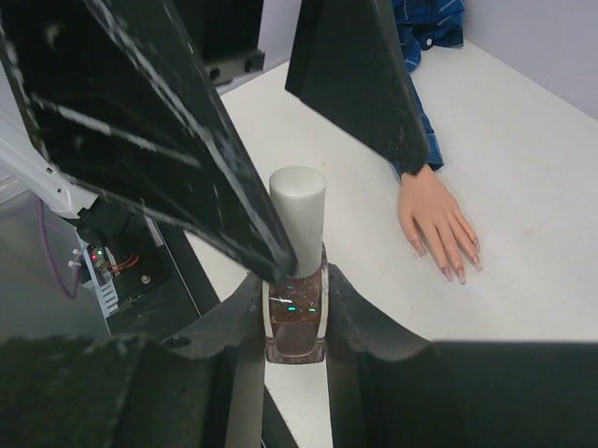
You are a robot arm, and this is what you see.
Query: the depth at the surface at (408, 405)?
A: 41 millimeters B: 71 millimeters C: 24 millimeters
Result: A
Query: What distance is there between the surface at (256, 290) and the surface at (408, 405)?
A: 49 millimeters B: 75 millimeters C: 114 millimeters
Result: B
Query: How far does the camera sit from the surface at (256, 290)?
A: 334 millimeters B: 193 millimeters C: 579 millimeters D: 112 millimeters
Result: D
